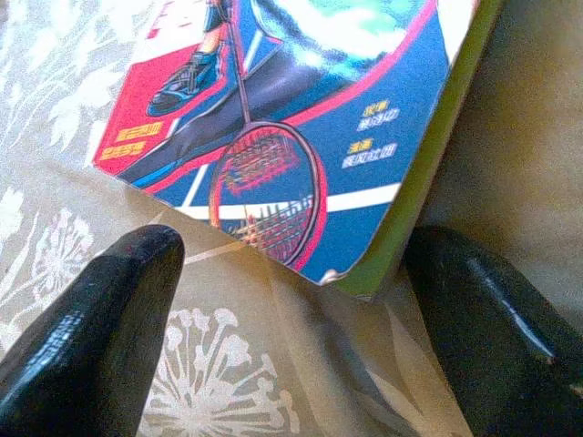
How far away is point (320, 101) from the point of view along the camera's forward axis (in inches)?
3.41

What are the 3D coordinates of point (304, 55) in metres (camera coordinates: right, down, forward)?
(0.003, -0.041, 0.092)

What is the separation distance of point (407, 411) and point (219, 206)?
72 mm

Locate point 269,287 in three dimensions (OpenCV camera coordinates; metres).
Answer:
(-0.007, 0.023, 0.116)

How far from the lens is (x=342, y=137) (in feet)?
0.266

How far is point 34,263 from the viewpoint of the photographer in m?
0.181

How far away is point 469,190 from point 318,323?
55 mm

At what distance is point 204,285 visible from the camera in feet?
0.415

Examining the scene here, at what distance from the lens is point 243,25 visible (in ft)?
0.352

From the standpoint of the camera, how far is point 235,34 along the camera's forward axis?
4.29 inches

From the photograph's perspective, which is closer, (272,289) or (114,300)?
(114,300)

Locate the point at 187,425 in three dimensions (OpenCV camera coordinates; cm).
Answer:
(-3.4, 6.8, 11.7)

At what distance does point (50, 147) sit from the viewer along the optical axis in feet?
0.645

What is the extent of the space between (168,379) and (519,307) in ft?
0.361

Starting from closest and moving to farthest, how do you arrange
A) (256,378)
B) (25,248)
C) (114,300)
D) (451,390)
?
(114,300)
(451,390)
(256,378)
(25,248)

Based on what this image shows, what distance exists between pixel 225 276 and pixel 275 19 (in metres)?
0.081

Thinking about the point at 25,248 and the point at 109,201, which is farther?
the point at 25,248

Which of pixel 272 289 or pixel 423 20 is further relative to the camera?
pixel 272 289

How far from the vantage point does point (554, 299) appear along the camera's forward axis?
3.09 inches

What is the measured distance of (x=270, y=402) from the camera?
0.108 metres

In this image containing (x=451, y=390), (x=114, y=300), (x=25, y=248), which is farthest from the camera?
(x=25, y=248)

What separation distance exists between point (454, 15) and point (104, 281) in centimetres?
8.4

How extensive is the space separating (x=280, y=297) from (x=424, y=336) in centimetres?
4.4
